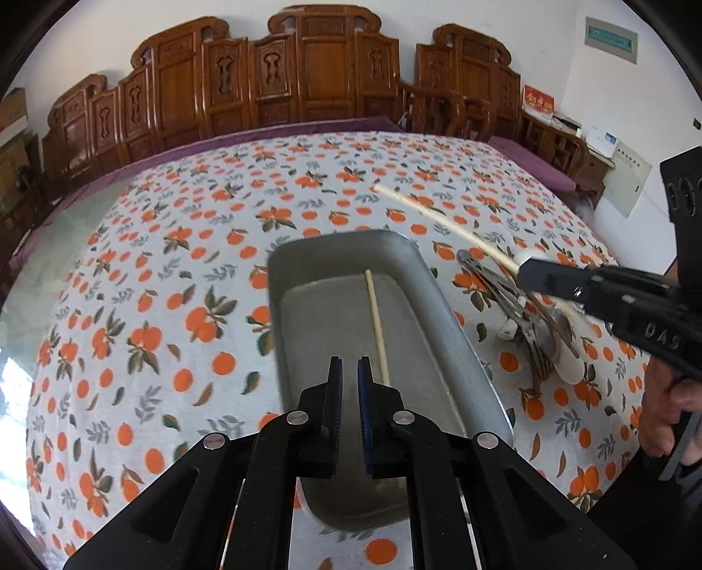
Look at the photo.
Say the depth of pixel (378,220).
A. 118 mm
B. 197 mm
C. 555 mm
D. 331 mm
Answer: D
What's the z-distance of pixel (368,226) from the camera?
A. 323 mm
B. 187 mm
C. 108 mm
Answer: A
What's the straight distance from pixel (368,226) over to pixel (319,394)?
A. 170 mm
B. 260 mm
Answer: B
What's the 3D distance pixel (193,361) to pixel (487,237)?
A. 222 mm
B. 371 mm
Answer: B
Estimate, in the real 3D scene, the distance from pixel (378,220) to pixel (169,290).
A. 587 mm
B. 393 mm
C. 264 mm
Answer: C
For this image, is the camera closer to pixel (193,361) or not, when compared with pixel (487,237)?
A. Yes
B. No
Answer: A
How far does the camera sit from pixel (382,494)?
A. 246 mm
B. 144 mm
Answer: B
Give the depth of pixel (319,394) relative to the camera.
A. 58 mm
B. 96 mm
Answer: B
